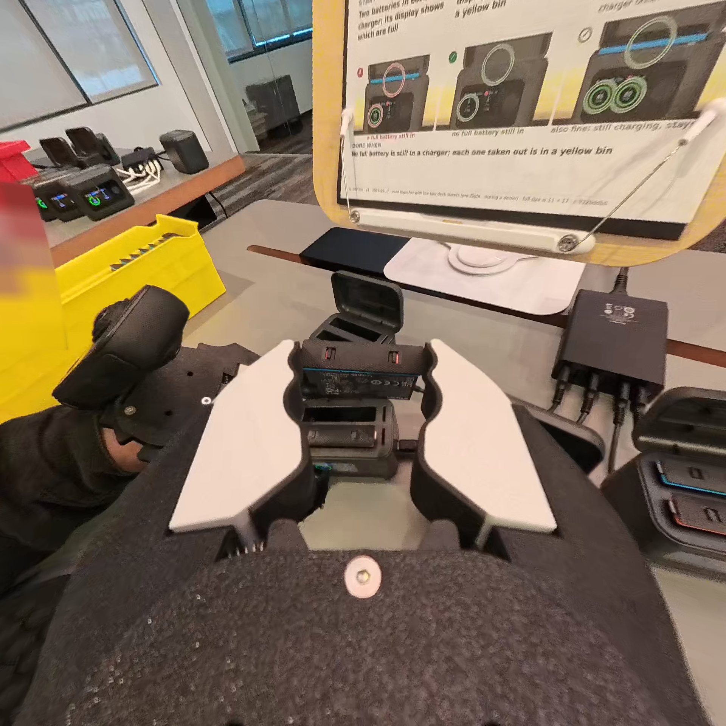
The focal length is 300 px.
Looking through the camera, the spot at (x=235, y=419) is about 8.5cm away.
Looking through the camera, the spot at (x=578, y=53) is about 19.6cm away.
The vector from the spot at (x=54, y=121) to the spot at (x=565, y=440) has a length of 429.0cm.
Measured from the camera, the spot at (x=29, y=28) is 238.2cm away.
